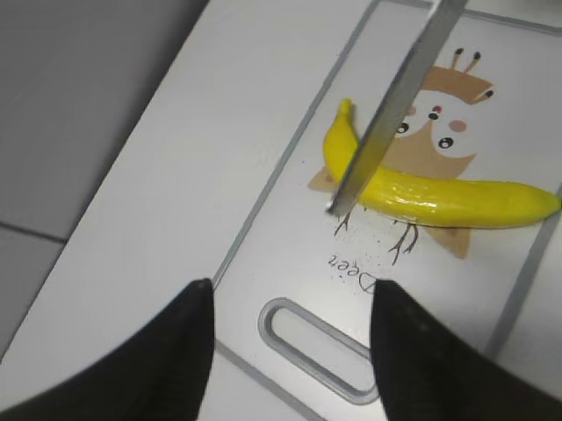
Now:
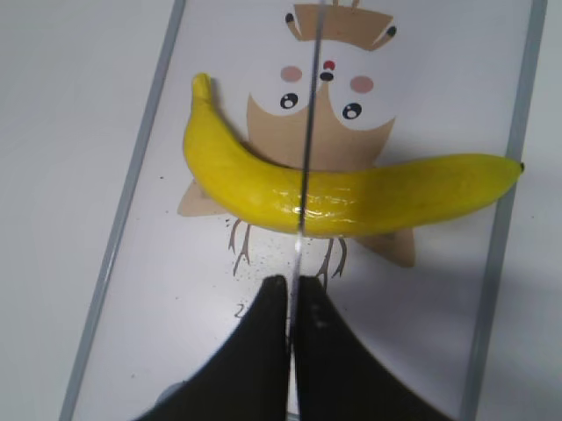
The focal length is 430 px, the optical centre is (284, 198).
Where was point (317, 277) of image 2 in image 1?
[391, 251]
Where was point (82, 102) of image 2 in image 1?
[264, 105]
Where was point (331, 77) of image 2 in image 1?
[436, 117]
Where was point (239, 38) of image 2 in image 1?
[378, 81]
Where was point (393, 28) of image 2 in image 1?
[491, 91]
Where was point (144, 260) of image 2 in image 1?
[278, 212]
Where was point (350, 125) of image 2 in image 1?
[442, 152]
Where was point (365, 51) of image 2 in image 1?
[466, 104]
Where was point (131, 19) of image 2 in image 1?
[309, 59]
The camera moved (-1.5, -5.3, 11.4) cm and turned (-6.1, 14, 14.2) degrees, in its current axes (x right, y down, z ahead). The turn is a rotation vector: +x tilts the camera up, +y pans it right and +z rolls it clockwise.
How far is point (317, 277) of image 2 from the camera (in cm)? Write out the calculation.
Same point in image 1: (391, 251)
Lens distortion: small
Corrected for the turn = (391, 251) rotated by (6.1, -14, -14.2) degrees = (288, 190)
Shift in y = 190 - 277 = -87 px
Pixels from centre = 190 - 198 = -8 px
Depth = (focal length * move down - pixels from centre * move ahead) / shift = (430 * (-5.3) - (-8) * 11.4) / (-87) = (-2279 - (-91.2)) / (-87) = -2187.8 / (-87) = 25.1 cm
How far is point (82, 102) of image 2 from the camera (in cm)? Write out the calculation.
Same point in image 1: (264, 105)
Lens distortion: small
Corrected for the turn = (264, 105) rotated by (6.1, -14, -14.2) degrees = (123, 72)
Shift in x = 123 - 82 = 41 px
Pixels from centre = 123 - 284 = -161 px
Depth = (focal length * move right - pixels from centre * move ahead) / shift = (430 * (-1.5) - (-161) * 11.4) / 41 = (-645 - (-1835.4)) / 41 = 1190.4 / 41 = 29.0 cm
